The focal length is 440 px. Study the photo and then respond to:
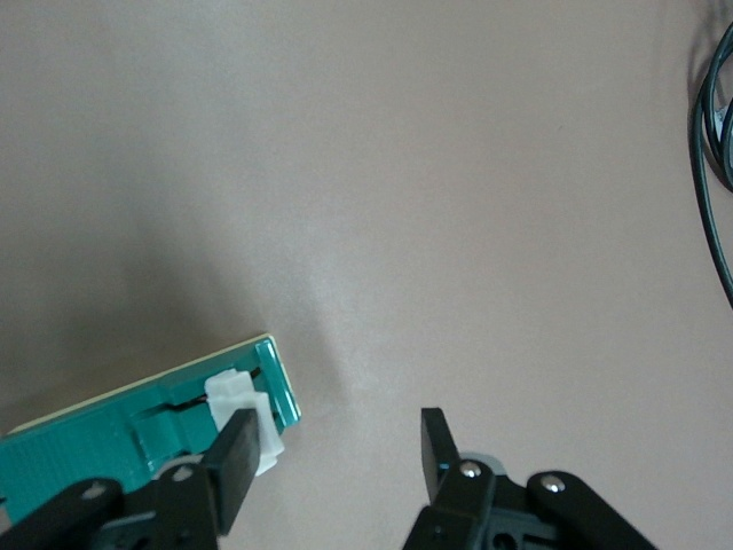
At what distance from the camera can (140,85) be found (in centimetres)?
22.0

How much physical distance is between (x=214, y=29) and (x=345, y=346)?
18.3 cm

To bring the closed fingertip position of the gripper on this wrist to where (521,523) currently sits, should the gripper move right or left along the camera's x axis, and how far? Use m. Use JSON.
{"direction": "right", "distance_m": 0.046}

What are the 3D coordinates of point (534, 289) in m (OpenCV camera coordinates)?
(0.105, 0.008, 0.283)

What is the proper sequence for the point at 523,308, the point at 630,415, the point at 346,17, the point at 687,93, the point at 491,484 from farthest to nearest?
the point at 687,93
the point at 630,415
the point at 523,308
the point at 346,17
the point at 491,484

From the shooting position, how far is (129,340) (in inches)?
8.46

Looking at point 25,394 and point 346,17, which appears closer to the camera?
point 25,394

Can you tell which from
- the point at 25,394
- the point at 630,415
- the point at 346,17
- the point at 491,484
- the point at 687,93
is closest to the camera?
the point at 491,484

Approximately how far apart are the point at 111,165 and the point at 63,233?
0.039 metres

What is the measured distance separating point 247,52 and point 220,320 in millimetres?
143

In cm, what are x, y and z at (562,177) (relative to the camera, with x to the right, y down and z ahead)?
(12.8, -6.6, 29.2)

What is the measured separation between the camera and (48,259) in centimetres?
20.6

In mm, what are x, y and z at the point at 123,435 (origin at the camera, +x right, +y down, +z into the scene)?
(-103, 67, 184)

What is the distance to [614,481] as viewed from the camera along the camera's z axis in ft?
0.972

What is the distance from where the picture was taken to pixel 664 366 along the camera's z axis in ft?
1.024

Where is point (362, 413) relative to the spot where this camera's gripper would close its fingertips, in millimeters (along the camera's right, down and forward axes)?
(7, 16, 84)

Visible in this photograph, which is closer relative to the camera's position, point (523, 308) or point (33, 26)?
point (33, 26)

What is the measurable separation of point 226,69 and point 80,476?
20.3 centimetres

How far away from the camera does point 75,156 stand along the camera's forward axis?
0.211 m

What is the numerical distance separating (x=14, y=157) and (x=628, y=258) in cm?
36.1

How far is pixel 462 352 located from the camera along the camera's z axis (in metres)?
0.266

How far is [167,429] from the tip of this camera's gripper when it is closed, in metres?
0.080

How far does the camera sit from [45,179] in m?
0.207

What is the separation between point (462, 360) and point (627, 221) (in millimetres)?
157

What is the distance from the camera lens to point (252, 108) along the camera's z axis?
23.6 centimetres

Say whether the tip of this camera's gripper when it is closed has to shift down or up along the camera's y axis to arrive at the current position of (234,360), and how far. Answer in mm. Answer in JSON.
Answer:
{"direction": "up", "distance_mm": 24}
